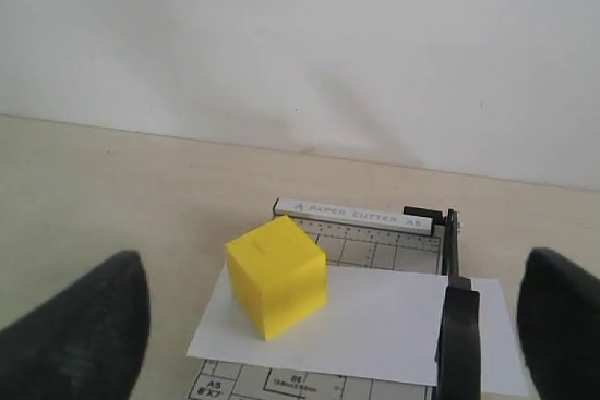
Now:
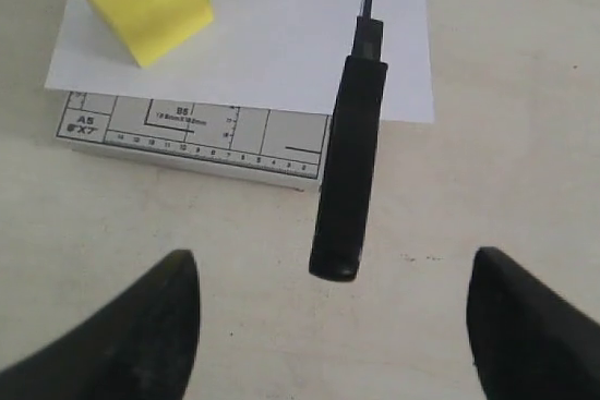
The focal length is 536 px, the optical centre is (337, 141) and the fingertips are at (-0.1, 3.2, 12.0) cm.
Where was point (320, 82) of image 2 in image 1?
[414, 354]
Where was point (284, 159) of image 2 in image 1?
out of view
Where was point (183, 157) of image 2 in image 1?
out of view
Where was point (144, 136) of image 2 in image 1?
out of view
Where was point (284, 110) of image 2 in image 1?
[386, 380]
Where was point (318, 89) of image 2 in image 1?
[413, 360]
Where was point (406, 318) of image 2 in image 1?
out of view
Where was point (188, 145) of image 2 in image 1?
out of view
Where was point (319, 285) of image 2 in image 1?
out of view
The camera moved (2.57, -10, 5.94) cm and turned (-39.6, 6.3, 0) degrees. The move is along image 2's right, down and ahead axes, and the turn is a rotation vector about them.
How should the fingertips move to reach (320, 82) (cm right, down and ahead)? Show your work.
Same point in image 1: (414, 354)
Lens distortion: small
With the camera's turn undone = (414, 354) rotated by (39.6, -6.3, 0) degrees = (351, -33)
Disparity in y = -33 - 82 = -115 px
Pixels from centre = -33 - 141 = -174 px
Depth = (focal length * move down - pixels from centre * move ahead) / disparity = (536 * (-10) - (-174) * 5.94) / (-115) = (-5360 - (-1033.56)) / (-115) = -4326.44 / (-115) = 37.6 cm
Right of the camera = (x - centre x) * depth / focal length = (320 - 337) * 37.6 / 536 = -1.2 cm
Down from the camera = (y - centre y) * depth / focal length = (82 - 141) * 37.6 / 536 = -4.1 cm
From the fingertips = (right, down, depth) - fingertips = (-1.2, -4.1, 37.6) - (-0.1, 3.2, 12.0) = (-1.1, -7.3, 25.6) cm
Between the fingers? no
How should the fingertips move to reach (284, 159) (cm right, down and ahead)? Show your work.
Same point in image 1: out of view, so can't triangulate
Depth by eye ~ 35.5 cm
Right of the camera = (x - centre x) * depth / focal length = (284 - 337) * 35.5 / 536 = -3.5 cm
Down from the camera = (y - centre y) * depth / focal length = (159 - 141) * 35.5 / 536 = 1.2 cm
From the fingertips = (right, down, depth) - fingertips = (-3.5, 1.2, 35.5) - (-0.1, 3.2, 12.0) = (-3.4, -2.0, 23.5) cm
Between the fingers? no
